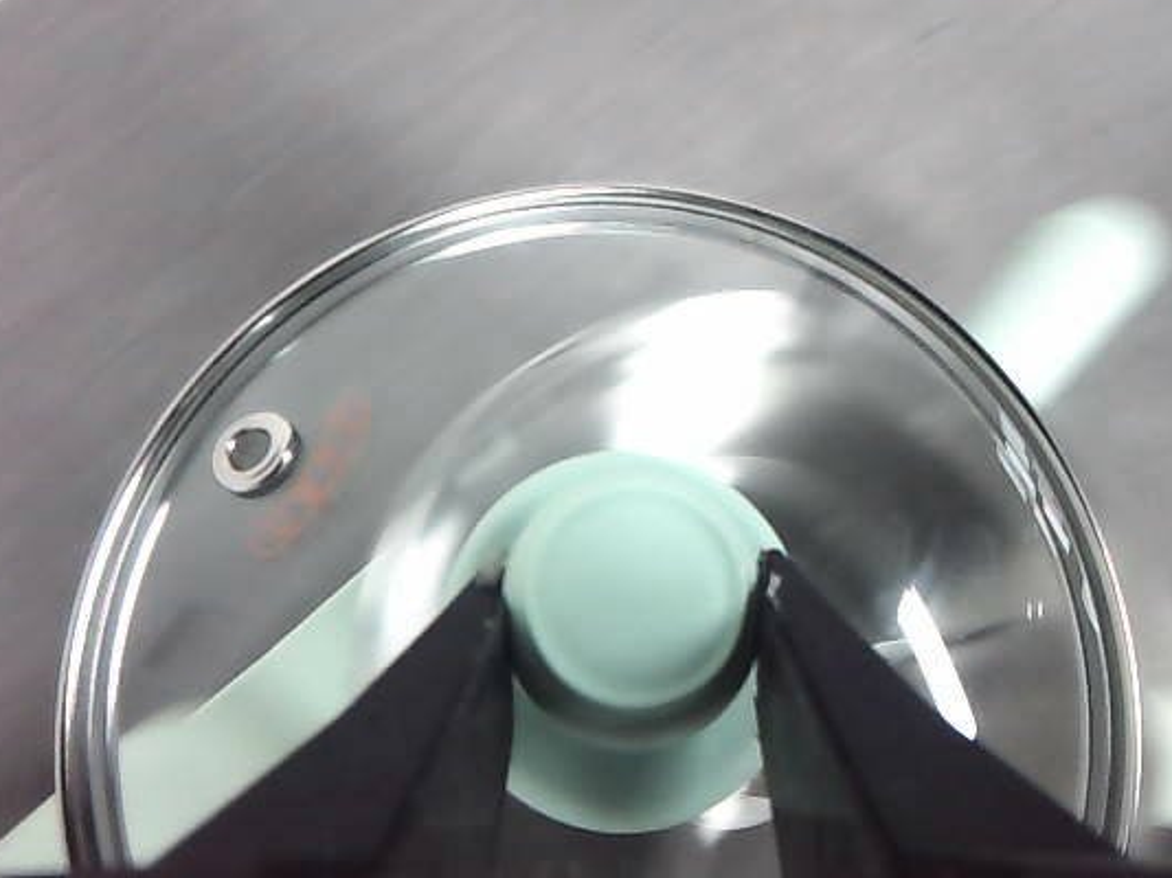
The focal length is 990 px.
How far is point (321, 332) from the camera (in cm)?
16.3
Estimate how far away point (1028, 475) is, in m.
0.164
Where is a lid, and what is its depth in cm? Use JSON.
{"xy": [751, 394], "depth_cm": 17.7}
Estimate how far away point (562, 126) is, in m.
0.413
